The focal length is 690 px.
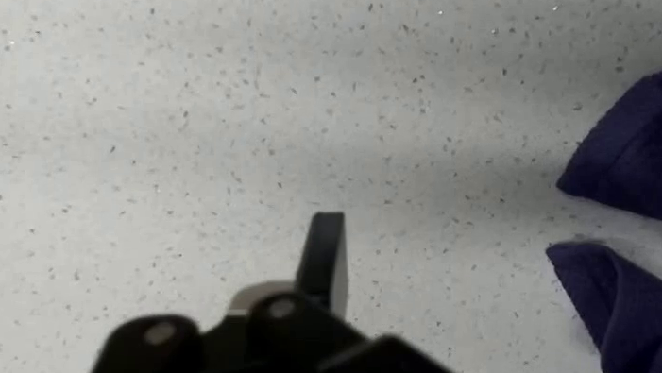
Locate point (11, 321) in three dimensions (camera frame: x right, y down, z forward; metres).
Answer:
(-0.164, 0.070, 0.380)

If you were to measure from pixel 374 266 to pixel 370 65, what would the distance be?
0.329 ft

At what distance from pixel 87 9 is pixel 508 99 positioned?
0.18 m

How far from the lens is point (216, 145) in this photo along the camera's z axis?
321mm

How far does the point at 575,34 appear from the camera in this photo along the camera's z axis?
0.907 feet

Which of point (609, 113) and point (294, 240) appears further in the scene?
point (294, 240)

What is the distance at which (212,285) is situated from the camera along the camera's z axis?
1.162 feet

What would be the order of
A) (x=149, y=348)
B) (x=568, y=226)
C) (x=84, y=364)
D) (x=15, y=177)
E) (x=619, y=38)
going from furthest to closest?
(x=84, y=364)
(x=15, y=177)
(x=568, y=226)
(x=619, y=38)
(x=149, y=348)

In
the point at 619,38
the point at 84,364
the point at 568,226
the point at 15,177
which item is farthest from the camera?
the point at 84,364

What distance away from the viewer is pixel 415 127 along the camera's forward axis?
304mm

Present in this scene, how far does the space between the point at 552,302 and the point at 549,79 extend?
114 mm

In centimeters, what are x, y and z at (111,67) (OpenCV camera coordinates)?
(-9.5, -5.2, 31.2)

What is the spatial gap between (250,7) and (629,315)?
0.708ft

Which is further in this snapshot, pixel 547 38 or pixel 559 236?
pixel 559 236

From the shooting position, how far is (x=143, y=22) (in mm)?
302

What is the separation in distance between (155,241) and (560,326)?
0.20 meters

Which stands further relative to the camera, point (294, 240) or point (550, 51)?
point (294, 240)

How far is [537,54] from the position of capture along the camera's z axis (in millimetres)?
282

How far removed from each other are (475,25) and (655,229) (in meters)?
0.13

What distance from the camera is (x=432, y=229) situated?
0.33 metres

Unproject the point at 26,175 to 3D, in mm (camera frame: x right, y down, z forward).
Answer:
(-141, -6, 341)

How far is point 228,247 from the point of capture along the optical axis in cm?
34.4

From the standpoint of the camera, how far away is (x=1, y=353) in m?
0.39
